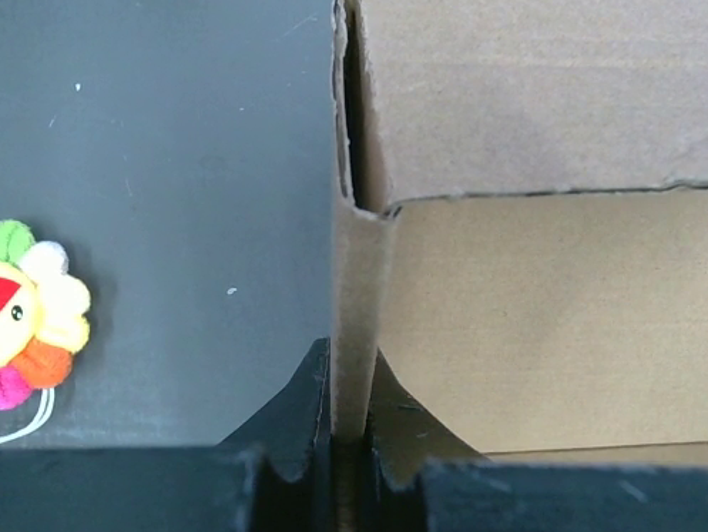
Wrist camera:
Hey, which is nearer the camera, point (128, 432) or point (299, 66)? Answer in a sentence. Of point (128, 432) and point (299, 66), the camera is closer to point (128, 432).
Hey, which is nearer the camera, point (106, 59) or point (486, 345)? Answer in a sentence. Of point (106, 59) and point (486, 345), the camera is closer to point (486, 345).
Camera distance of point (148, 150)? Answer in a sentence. The photo places point (148, 150) at a depth of 9.0 inches.
